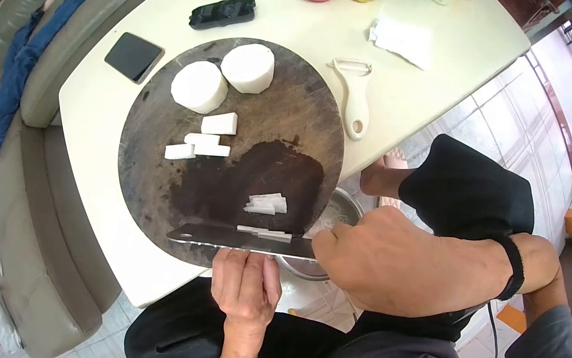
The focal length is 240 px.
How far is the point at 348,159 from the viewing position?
0.30 metres

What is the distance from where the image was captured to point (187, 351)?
250 mm

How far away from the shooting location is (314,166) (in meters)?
0.27

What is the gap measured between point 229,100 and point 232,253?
183mm

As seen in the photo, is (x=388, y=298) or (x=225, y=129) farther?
(x=225, y=129)

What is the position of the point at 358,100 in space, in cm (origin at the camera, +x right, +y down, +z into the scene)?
(9.5, -10.5, 29.2)

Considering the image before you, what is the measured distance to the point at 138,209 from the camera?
0.908 ft

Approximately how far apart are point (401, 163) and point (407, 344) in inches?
22.80

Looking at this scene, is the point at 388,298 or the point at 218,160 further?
the point at 218,160

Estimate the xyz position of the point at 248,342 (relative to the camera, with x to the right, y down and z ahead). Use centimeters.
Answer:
(-4.5, 20.4, 24.4)

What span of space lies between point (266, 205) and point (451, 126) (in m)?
0.85

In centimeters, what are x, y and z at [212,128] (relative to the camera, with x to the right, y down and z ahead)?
(-8.5, -6.1, 26.6)

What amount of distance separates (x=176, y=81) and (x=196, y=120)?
5.9 centimetres

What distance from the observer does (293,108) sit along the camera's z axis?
275 millimetres

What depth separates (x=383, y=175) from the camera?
511 millimetres

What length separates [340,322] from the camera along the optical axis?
42.2 centimetres

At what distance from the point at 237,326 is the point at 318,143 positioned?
0.24 meters

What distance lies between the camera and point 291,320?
17.35 inches

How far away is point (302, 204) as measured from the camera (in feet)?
0.86

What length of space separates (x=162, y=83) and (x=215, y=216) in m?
0.21
